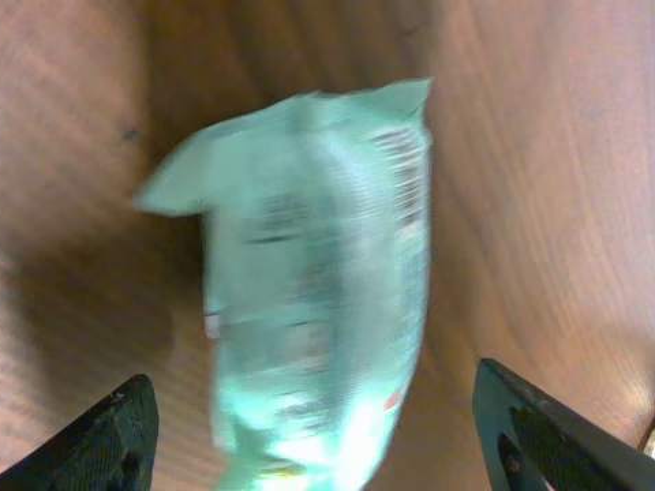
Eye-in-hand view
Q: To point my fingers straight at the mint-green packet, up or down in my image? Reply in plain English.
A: For the jaws to point directly at the mint-green packet, the camera frame direction is up.
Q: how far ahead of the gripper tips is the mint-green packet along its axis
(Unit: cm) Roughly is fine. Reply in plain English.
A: The approach depth from the fingertips to the mint-green packet is about 1 cm.
